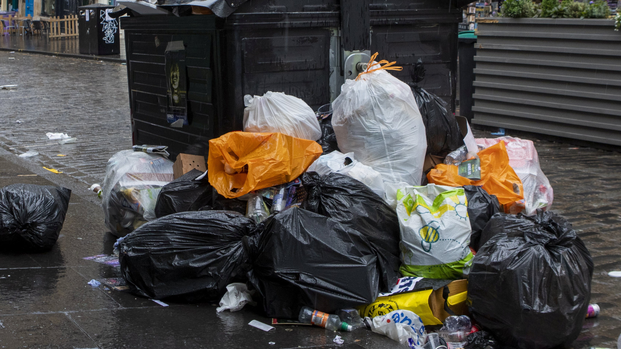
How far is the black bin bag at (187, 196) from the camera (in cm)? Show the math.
Endpoints: (157, 195), (213, 195)
Actual size ≈ 32.0 cm
Apparent size = 213 - 157 = 56 px
Focal length ≈ 870 px
Depth = focal length * actual size / apparent size = 870 * 32.0 / 56 = 497.1 cm
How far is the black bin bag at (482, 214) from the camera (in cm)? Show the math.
Endpoints: (469, 185), (476, 251)
Actual size ≈ 35.3 cm
Apparent size = sqrt((476 - 469)^2 + (251 - 185)^2) = 66 px
Depth = focal length * actual size / apparent size = 870 * 35.3 / 66 = 465.3 cm
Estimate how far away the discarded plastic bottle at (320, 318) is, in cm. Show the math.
Endpoints: (299, 313), (341, 324)
Actual size ≈ 20.3 cm
Apparent size = sqrt((341 - 299)^2 + (324 - 313)^2) = 43 px
Depth = focal length * actual size / apparent size = 870 * 20.3 / 43 = 410.7 cm
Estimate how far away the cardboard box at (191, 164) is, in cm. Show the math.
Endpoints: (172, 167), (206, 167)
Actual size ≈ 21.1 cm
Apparent size = 206 - 172 = 34 px
Depth = focal length * actual size / apparent size = 870 * 21.1 / 34 = 539.9 cm
